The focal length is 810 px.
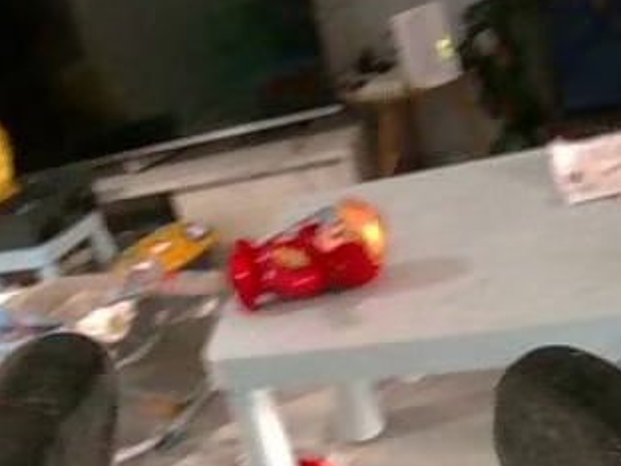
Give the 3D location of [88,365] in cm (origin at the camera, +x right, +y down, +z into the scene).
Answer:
(-2.6, 1.5, 9.1)

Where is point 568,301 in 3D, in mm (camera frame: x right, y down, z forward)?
(255, 70, 817)

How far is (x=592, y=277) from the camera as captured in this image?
848mm

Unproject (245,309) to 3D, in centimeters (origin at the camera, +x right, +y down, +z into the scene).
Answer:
(-7.9, 9.3, 96.2)

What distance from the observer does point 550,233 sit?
956 mm

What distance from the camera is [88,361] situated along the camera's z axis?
9.2 cm

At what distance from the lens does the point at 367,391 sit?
137.5 centimetres

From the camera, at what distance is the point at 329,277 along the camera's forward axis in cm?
93.6

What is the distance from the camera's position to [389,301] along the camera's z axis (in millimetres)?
901

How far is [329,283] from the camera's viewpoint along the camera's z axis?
941mm

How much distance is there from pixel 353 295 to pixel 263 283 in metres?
0.105

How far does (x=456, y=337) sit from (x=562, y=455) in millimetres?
741

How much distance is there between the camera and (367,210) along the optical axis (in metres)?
0.932

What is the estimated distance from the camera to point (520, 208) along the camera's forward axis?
1.042m
